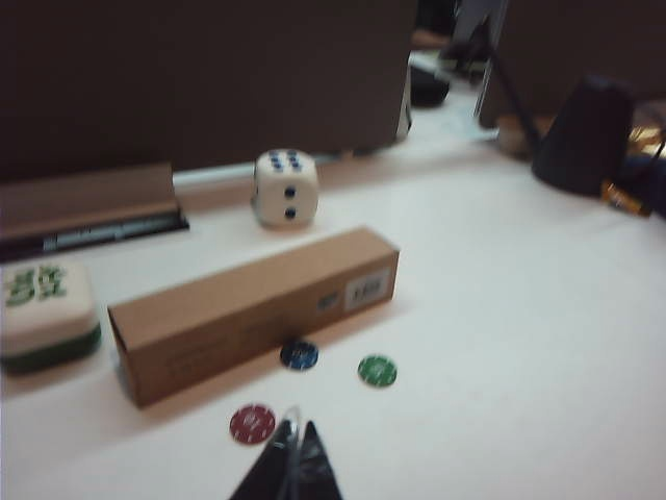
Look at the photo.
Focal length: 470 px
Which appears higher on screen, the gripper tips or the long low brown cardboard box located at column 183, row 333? the long low brown cardboard box located at column 183, row 333
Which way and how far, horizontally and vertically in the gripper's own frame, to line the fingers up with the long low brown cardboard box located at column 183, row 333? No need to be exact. left by 128 mm and down by 177 mm
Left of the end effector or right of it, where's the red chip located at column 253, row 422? left
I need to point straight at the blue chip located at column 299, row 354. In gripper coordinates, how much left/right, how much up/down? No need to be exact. left by 37 mm and down by 241 mm
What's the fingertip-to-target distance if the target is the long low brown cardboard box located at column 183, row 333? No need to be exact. 334 mm
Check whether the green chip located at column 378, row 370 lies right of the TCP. yes
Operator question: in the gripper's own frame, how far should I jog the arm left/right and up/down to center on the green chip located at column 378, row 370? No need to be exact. right by 42 mm and down by 250 mm
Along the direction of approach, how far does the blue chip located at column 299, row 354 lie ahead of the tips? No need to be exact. 300 mm
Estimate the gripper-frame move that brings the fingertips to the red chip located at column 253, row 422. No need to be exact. left by 69 mm, down by 247 mm and forward by 221 mm
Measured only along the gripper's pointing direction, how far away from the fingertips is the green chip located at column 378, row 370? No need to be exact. 287 mm
